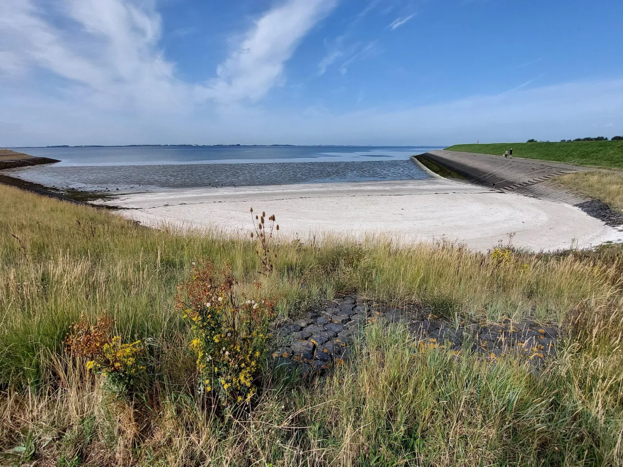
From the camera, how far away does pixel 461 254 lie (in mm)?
6849

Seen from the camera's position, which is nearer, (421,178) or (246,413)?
(246,413)

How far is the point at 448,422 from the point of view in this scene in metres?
2.13

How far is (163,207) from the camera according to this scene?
2061cm

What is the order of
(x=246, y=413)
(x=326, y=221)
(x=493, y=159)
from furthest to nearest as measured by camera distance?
(x=493, y=159)
(x=326, y=221)
(x=246, y=413)

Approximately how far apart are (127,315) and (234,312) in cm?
159

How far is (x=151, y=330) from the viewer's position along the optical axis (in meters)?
3.15

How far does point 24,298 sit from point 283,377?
10.2ft

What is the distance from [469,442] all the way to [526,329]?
8.21ft

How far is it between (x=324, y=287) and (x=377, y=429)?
279 centimetres

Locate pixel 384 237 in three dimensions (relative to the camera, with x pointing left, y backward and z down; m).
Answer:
(-1.89, -8.18, 0.10)

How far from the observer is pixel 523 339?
352cm

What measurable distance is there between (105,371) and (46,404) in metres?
0.56

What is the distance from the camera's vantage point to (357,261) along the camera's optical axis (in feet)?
20.8

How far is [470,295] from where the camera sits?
4599 mm

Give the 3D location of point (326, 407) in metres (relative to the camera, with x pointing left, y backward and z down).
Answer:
(-0.11, -2.30, 1.25)

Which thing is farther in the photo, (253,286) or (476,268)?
(476,268)

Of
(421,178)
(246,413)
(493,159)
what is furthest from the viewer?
(493,159)

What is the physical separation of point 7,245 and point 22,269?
9.35 feet

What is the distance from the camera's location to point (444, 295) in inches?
182

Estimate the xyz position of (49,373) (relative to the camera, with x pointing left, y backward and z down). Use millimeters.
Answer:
(2035, -2595, 1094)

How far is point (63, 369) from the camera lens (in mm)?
2554

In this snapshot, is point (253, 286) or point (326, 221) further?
point (326, 221)
